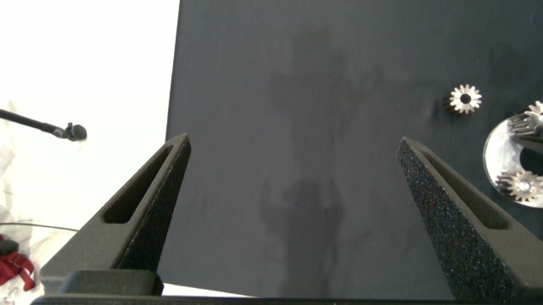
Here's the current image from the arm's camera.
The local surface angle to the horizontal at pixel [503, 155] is 2°.
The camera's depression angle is 81°.
